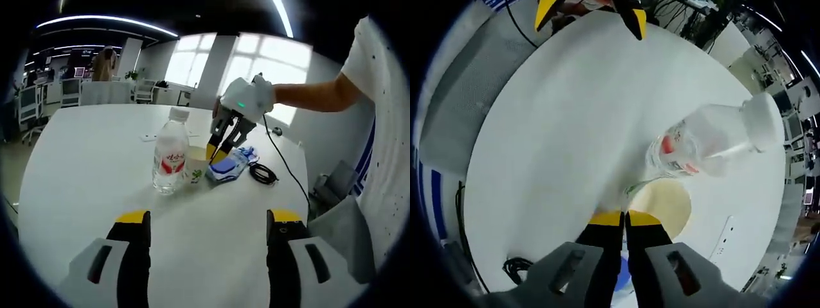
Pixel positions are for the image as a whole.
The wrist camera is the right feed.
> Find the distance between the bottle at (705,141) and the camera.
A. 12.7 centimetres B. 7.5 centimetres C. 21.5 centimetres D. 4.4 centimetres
B
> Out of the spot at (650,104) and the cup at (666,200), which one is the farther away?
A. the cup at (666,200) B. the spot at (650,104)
B
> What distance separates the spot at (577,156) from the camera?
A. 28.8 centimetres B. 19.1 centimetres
B
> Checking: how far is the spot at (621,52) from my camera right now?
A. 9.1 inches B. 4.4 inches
A
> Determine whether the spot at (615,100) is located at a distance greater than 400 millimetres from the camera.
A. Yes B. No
B
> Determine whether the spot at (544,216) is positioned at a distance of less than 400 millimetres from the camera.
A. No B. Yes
B
